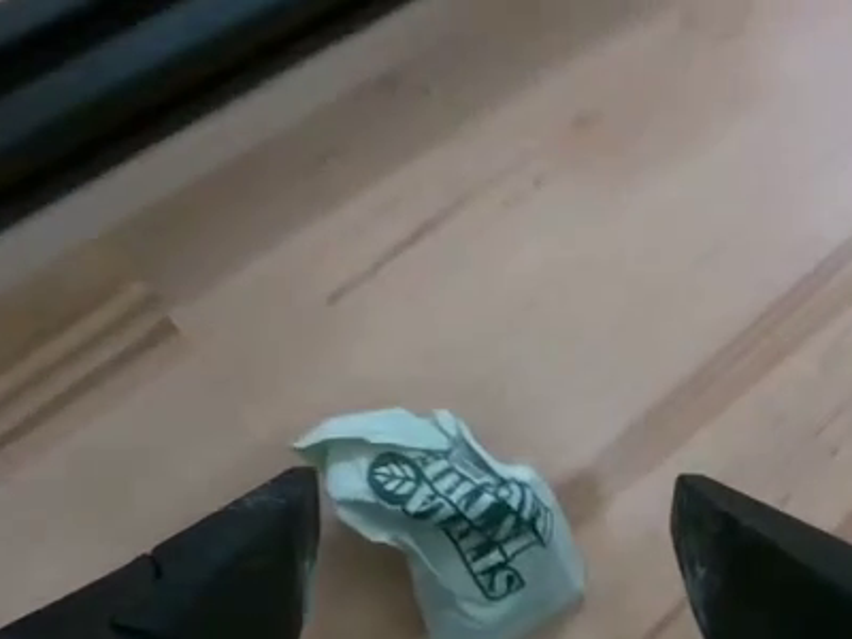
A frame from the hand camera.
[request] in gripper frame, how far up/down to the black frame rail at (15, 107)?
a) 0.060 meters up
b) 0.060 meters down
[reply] a
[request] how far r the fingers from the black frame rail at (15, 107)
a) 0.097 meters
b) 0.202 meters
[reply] a
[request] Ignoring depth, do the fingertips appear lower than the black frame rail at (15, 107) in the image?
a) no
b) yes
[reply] b
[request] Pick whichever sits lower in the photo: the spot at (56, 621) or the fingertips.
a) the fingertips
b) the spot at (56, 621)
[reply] b
